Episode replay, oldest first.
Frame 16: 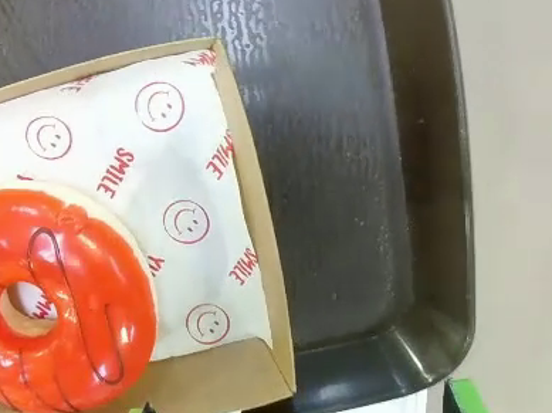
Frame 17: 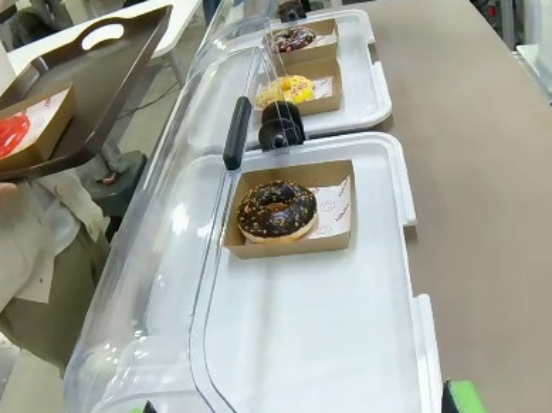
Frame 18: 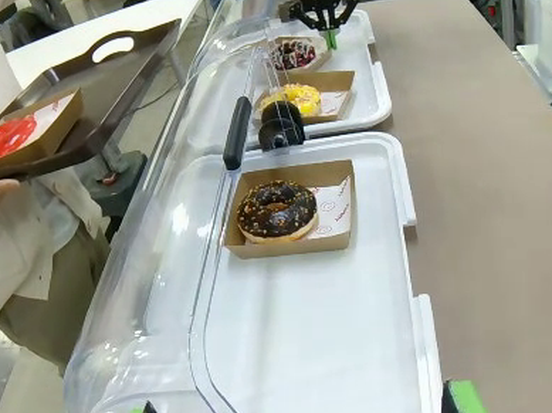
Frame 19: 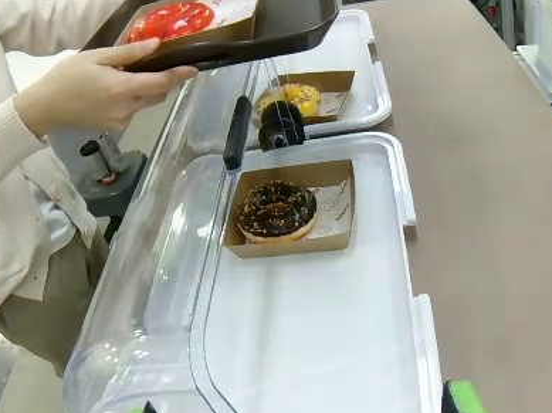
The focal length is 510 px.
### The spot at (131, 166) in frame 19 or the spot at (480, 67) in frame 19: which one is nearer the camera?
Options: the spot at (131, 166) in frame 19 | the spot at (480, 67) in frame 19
the spot at (480, 67) in frame 19

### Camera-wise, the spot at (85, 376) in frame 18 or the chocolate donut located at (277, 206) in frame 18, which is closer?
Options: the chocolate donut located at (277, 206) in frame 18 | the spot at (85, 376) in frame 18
the spot at (85, 376) in frame 18

